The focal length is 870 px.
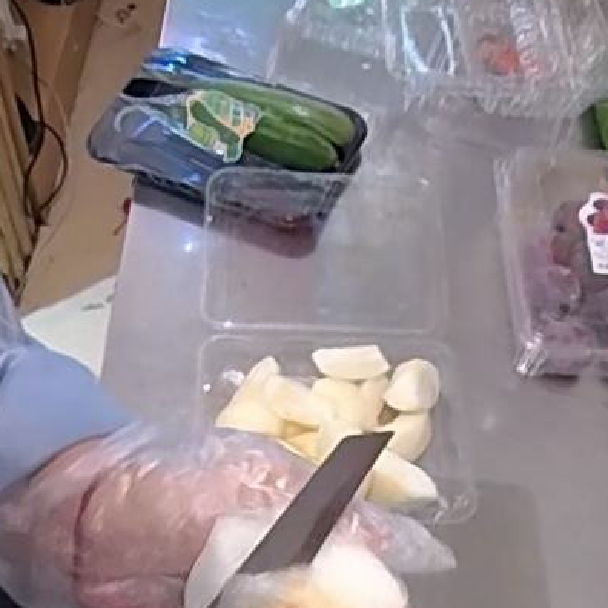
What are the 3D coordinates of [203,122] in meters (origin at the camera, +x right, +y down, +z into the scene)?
(-0.080, -0.145, 0.691)

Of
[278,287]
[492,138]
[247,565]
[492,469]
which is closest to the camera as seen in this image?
[247,565]

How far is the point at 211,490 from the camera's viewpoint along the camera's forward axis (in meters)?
0.282

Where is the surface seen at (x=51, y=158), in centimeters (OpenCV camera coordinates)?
(-46.2, -26.5, 157.8)

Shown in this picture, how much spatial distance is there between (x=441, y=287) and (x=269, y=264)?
132mm

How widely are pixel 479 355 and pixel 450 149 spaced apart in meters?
0.202

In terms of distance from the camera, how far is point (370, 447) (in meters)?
0.277

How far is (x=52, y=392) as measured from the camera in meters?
0.323

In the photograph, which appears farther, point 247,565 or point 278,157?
point 278,157

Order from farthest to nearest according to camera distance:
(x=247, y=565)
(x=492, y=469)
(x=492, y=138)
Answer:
(x=492, y=138), (x=492, y=469), (x=247, y=565)

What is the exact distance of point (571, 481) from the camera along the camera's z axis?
598 millimetres

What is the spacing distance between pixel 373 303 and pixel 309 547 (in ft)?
1.243

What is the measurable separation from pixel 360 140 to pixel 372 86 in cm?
6.9

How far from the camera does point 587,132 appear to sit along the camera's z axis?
29.86 inches

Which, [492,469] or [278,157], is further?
[278,157]

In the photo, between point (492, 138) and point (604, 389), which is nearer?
point (604, 389)

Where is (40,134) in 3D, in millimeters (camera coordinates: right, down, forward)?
(-473, -305, 1552)

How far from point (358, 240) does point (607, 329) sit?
0.199 metres

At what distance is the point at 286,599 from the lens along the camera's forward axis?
274 mm

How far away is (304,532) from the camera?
0.275m

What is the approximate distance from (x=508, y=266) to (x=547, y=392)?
93 mm

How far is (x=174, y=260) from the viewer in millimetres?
680

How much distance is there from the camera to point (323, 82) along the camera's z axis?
771 mm
